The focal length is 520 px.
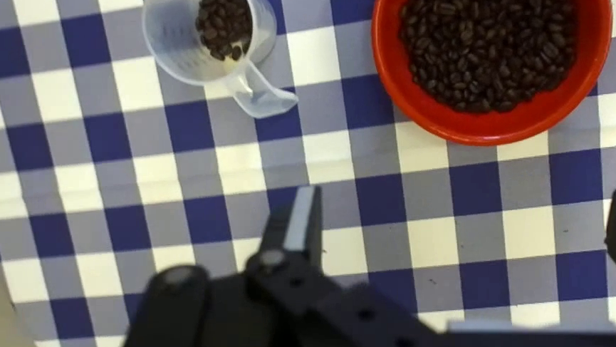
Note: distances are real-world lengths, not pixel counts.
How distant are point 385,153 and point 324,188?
0.062 m

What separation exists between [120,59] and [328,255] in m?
0.252

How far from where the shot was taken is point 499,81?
37.8 cm

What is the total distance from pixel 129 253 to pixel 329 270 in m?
0.192

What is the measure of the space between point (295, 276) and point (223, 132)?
0.367 metres

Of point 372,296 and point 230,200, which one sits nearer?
point 372,296

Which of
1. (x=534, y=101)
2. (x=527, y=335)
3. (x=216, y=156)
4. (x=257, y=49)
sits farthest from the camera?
(x=216, y=156)

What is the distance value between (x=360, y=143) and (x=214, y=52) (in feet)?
0.471

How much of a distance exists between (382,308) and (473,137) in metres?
0.294

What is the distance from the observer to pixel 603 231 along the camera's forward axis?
1.345ft

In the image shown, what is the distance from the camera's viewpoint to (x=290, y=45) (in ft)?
1.422

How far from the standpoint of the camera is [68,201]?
0.523m

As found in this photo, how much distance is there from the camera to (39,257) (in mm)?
546

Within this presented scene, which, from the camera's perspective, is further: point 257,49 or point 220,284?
point 257,49

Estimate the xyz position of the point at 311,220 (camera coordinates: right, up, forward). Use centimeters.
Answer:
(0.1, -1.2, 13.5)

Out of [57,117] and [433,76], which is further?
[57,117]

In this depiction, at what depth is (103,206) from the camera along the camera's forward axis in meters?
0.514

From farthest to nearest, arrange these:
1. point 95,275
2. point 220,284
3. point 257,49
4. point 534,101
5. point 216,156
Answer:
point 95,275, point 216,156, point 257,49, point 534,101, point 220,284

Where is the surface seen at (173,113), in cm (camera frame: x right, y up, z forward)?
(-11.7, 5.3, 47.4)

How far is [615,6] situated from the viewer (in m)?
0.366

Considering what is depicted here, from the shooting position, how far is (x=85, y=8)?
471 mm

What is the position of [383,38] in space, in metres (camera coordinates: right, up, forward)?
(0.054, 0.098, 0.368)

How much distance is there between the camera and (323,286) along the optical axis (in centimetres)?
10.7
